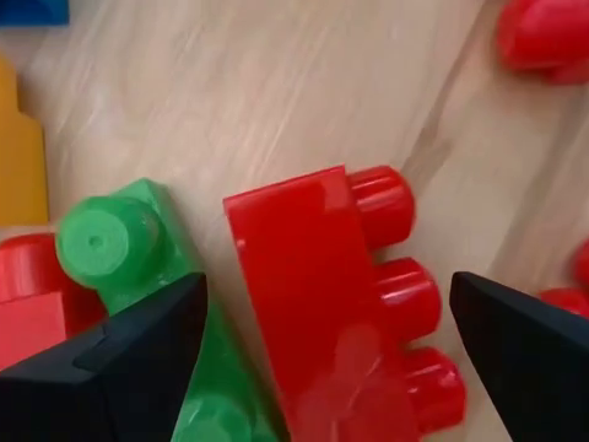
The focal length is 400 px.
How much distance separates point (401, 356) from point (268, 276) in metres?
0.048

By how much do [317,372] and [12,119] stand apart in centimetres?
12.5

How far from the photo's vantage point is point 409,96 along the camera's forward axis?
0.151 metres

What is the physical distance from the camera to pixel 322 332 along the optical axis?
0.117 metres

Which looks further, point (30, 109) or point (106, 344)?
point (30, 109)

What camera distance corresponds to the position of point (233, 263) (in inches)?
5.80

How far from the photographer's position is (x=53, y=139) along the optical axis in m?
0.144

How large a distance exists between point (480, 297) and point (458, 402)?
54 millimetres

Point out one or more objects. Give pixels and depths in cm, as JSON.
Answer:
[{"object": "long red block", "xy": [317, 295], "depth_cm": 11.6}]

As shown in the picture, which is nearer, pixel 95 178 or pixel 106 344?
pixel 106 344

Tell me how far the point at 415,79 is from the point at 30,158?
5.55 inches

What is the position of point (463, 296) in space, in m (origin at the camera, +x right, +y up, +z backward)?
(0.042, -0.019, -0.099)

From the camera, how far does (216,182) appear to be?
0.483 ft

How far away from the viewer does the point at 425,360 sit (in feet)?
0.421

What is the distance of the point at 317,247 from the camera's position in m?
0.116

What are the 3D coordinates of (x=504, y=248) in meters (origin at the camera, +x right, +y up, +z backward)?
(0.081, -0.011, -0.153)

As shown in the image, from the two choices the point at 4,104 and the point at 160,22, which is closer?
the point at 4,104

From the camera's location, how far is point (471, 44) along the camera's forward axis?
0.153 meters
